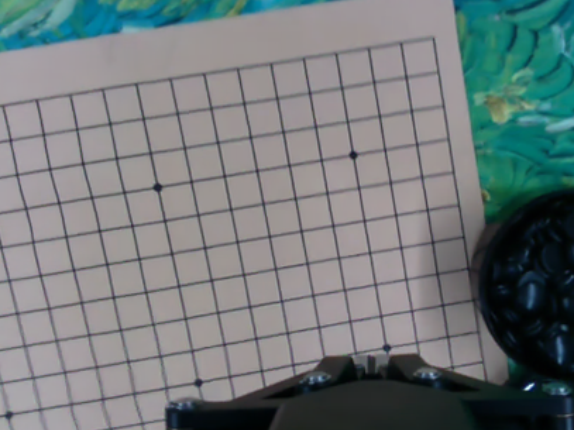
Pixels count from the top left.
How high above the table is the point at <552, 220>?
Its height is 3.0 cm.
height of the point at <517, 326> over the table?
Its height is 3.4 cm.
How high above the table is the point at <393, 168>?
Its height is 0.0 cm.
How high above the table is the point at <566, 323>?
It's 3.4 cm up.
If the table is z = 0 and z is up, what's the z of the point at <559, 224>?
It's 3.1 cm up.
